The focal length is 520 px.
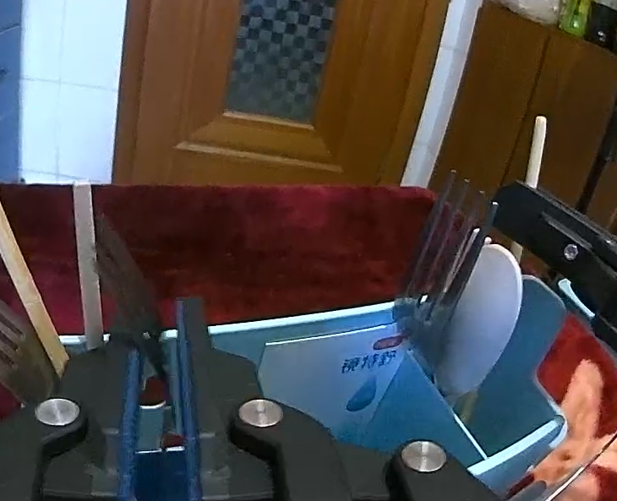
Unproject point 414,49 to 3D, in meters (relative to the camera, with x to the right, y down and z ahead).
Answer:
(0.319, -0.539, 1.367)

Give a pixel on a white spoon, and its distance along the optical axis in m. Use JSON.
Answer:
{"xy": [481, 324], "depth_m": 0.140}

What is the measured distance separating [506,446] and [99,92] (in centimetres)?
138.9

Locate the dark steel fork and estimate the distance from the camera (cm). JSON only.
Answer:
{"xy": [122, 280], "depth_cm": 11.0}

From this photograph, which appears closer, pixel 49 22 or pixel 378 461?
pixel 378 461

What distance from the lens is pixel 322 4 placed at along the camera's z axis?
127.1cm

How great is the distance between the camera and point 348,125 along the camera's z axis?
1.462 m

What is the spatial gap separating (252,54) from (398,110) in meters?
0.450

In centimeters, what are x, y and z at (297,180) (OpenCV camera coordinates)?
(-3.2, -20.2, 151.0)

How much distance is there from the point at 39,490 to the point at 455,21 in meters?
1.510

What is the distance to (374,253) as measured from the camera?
1.342ft

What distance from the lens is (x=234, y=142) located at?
1.434m

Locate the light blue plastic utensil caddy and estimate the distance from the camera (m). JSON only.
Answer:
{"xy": [347, 362], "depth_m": 0.173}

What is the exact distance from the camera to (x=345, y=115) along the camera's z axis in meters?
1.447

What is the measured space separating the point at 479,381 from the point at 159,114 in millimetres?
1346

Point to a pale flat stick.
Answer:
(87, 258)

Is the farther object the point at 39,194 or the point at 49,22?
the point at 49,22

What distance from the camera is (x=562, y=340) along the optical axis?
0.366 meters

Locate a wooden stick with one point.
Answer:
(18,267)

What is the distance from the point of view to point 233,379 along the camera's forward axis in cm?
9.4

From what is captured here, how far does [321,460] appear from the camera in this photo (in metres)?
0.073

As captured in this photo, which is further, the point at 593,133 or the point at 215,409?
the point at 593,133
